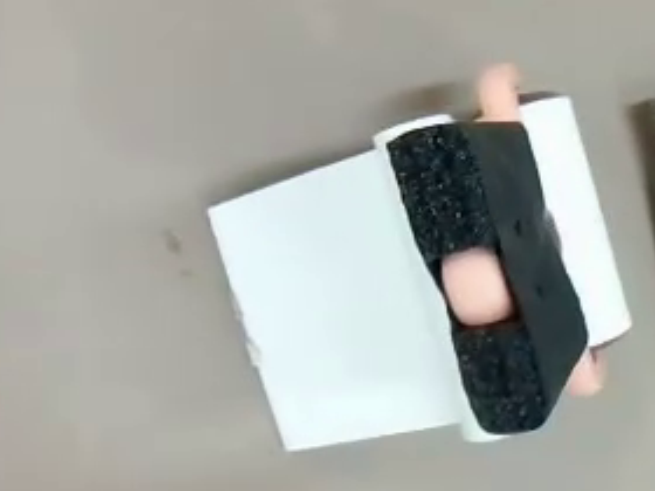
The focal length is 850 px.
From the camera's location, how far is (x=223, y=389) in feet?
1.099

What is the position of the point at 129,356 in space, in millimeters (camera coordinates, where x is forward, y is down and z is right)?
(325, 41, -78)

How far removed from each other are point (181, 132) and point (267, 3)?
0.067 metres

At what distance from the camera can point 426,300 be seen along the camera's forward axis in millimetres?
283

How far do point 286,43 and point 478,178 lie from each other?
17.7 cm

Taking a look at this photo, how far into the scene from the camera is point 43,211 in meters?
0.320

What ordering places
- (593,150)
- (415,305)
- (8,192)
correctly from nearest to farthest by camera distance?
(415,305) < (8,192) < (593,150)

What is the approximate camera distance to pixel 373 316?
0.986 feet

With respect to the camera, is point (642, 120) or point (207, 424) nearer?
point (207, 424)

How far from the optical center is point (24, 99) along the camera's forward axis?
12.66 inches

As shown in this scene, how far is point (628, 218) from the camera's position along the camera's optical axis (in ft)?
1.320

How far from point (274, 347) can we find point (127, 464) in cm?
7.4

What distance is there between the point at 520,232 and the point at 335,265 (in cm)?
9.4

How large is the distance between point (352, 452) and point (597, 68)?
0.728 ft

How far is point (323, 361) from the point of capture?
0.317 metres

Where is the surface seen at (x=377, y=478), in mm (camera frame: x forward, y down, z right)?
(351, 98, 20)

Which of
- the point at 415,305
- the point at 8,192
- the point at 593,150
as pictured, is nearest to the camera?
the point at 415,305

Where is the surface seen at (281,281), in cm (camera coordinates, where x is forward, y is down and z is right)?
(32.3, 1.3, -1.7)

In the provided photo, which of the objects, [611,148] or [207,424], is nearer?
[207,424]

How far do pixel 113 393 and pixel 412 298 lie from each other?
12.4 centimetres

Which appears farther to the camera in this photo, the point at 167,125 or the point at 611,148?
the point at 611,148

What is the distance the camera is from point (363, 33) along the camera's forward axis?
14.45 inches

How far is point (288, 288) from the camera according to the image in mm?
321
